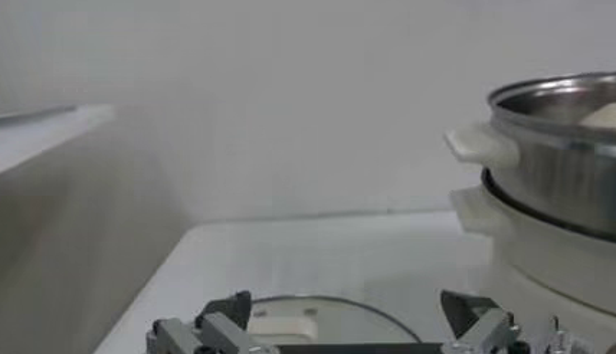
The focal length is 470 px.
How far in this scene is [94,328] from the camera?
2.788 ft

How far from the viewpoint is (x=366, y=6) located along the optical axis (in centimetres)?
65.5

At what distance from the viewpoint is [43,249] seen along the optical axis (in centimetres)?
80.5

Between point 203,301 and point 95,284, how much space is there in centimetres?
36.9

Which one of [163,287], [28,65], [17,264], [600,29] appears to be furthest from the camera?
[17,264]

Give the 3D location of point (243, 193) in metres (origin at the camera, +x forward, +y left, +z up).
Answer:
(0.752, 0.101, -0.026)

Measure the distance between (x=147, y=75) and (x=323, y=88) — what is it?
0.259 metres

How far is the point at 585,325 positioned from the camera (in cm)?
32.3

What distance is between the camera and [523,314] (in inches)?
14.74

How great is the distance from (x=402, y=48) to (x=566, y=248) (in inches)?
16.56

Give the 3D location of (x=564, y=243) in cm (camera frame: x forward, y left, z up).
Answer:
(32.2, -17.9, -4.7)

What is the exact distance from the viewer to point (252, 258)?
64.2 cm

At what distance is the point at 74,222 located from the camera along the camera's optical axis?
786mm

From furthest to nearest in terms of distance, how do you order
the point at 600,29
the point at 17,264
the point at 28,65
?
the point at 17,264, the point at 28,65, the point at 600,29

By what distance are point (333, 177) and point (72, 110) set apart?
37.6cm

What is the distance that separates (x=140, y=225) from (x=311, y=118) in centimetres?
33.3

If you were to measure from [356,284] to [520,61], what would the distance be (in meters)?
0.396

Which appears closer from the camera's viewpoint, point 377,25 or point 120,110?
point 377,25

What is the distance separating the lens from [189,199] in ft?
2.499

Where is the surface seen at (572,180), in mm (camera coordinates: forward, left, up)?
(306, -175, -2)

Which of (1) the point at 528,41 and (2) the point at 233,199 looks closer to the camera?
(1) the point at 528,41

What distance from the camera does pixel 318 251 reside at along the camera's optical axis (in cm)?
64.3

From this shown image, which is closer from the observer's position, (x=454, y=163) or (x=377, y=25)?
(x=377, y=25)
